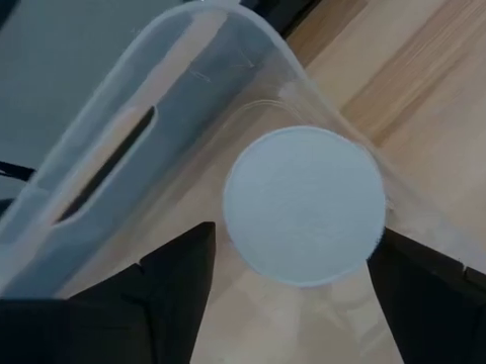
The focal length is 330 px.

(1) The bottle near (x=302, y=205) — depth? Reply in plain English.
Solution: 2.9 in or so.
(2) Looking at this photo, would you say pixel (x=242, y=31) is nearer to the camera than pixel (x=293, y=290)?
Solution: yes
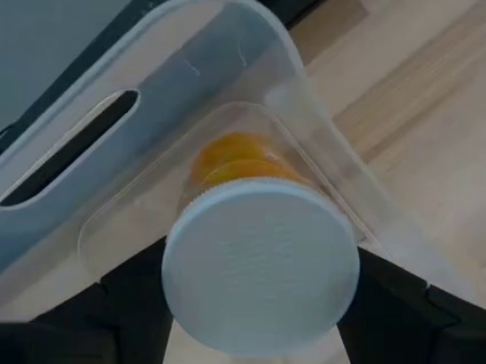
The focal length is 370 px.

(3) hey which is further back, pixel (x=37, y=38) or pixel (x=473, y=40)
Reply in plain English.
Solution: Pixel (x=37, y=38) is the farther one.
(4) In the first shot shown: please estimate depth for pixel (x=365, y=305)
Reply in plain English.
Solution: It's about 6.1 in away.
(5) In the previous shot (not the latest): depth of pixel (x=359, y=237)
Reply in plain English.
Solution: The depth is 2.9 in.
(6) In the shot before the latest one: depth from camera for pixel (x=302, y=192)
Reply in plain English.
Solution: I'd estimate 2.9 in.
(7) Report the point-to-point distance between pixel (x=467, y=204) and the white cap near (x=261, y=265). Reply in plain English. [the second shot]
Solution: Best guess: 4.8 in.
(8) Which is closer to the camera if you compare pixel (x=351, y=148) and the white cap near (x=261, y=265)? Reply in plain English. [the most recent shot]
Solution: The white cap near (x=261, y=265) is nearer the lens.
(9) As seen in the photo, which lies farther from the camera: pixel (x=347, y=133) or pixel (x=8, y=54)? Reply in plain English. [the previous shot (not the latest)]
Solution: Pixel (x=8, y=54) lies farther out.
